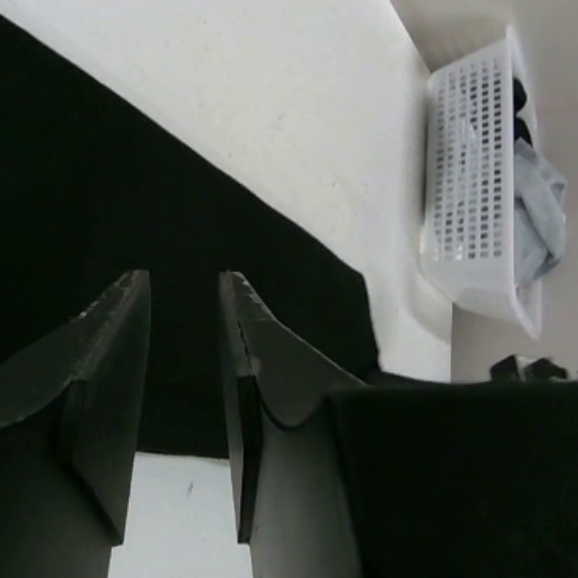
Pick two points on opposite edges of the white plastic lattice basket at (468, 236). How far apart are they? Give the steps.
Real size: about 32.0 cm
Edges: (476, 53), (481, 313)
Size in pixels = sqrt((481 - 476)^2 + (313 - 53)^2) = 260 px
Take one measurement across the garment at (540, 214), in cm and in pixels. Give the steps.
Real size: about 16.6 cm
Edges: (540, 154), (540, 277)
Size in pixels = 277 - 154 = 123 px
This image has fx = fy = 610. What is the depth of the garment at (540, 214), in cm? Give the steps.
Depth = focal length * real size / size in pixels = 610 * 16.6 / 123 = 82.3 cm
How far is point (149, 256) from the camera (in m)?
0.324
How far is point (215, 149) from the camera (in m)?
0.387
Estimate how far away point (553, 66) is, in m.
0.806
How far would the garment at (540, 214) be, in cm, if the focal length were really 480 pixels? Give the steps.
Depth = focal length * real size / size in pixels = 480 * 16.6 / 123 = 64.8 cm
